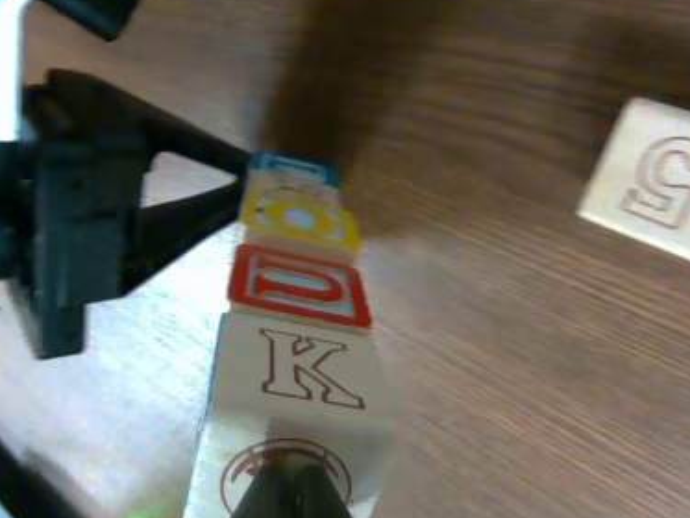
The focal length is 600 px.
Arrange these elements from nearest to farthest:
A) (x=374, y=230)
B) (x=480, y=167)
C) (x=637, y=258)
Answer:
(x=637, y=258), (x=480, y=167), (x=374, y=230)

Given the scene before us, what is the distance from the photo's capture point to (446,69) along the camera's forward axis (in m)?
0.197

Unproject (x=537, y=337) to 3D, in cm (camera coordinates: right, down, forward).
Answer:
(6.0, 2.5, 19.6)

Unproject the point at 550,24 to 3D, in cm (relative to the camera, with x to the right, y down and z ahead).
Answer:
(5.8, -6.7, 17.8)

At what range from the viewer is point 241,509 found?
0.074m

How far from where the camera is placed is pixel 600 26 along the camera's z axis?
17.2 cm

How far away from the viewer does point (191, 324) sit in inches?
11.32

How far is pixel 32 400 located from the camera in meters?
0.394

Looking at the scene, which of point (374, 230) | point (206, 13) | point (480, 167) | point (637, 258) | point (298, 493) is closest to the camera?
point (298, 493)

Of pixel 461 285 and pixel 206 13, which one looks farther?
pixel 206 13

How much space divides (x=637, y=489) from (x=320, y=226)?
0.409 ft

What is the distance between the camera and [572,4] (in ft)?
0.573

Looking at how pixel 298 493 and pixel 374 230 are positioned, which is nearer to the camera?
pixel 298 493

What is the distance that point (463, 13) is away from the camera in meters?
0.191

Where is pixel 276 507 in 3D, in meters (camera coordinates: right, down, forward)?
(-0.009, 0.032, 0.075)

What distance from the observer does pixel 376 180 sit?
218mm

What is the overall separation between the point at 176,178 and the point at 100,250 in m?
0.124

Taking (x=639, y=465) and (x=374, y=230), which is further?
(x=374, y=230)

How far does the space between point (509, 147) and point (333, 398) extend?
0.123 m

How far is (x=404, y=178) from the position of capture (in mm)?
212

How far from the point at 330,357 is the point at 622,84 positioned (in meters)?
0.121

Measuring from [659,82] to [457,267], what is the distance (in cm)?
7.8

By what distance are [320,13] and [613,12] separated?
0.097 m
